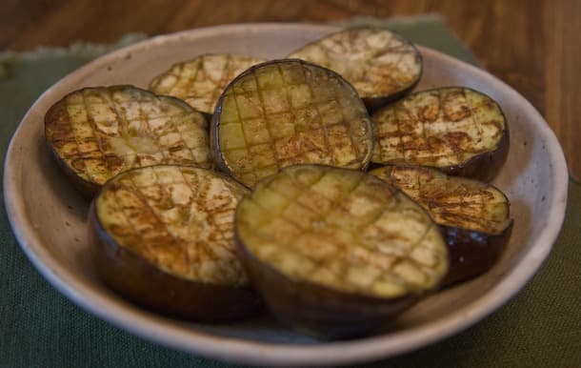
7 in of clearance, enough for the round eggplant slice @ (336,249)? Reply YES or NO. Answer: YES
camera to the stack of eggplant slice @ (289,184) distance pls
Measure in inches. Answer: It's about 15.6 in away.
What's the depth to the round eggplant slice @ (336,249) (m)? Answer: Maybe 0.372 m.
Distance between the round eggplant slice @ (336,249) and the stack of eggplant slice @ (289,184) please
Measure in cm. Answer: That's roughly 4.0 cm.
